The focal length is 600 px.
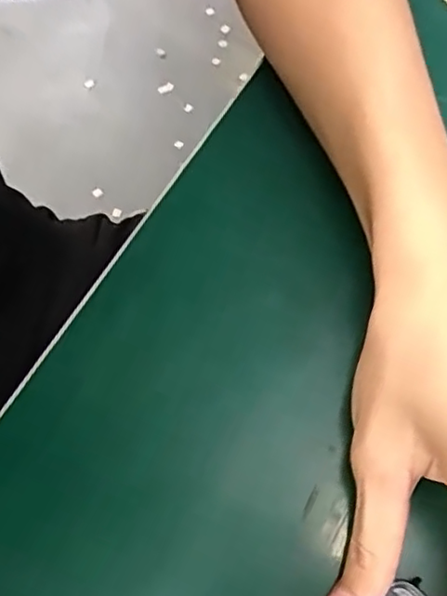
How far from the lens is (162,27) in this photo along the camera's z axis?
56.40 inches

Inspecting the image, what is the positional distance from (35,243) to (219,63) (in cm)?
97.3

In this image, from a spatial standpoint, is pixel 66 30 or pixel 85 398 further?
pixel 66 30

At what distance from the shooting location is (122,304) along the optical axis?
0.978ft

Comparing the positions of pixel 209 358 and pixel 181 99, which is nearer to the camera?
pixel 209 358

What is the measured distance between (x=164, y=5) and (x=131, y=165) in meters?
0.422

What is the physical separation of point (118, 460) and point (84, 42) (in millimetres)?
1259

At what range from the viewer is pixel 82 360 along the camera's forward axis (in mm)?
300

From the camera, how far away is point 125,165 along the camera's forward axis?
4.239ft

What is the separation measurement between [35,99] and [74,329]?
1.116 meters

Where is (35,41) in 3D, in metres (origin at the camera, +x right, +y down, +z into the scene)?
(-0.357, -0.486, 1.342)

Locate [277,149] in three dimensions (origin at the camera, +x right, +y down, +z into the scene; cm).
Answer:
(2.8, -7.1, 31.1)

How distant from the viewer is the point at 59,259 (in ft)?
1.644

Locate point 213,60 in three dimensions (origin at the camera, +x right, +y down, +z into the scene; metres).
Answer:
(-0.013, -0.481, 1.366)

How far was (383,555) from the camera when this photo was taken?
194mm

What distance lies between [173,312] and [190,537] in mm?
112

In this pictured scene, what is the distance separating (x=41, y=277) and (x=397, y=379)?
0.366 m

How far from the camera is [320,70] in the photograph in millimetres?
278

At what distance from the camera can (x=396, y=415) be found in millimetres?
200

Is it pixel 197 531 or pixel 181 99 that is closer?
pixel 197 531

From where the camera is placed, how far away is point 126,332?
11.65 inches
